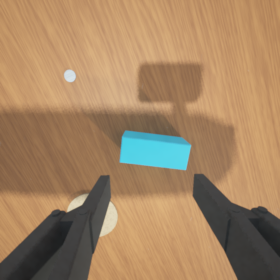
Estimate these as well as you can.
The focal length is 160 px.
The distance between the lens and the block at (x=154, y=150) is 225 mm.
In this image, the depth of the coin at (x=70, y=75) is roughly 249 mm.
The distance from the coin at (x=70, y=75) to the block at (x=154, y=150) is 177 mm.
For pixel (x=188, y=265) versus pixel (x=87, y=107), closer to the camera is pixel (x=87, y=107).
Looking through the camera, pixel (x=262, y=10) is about 229 mm away.
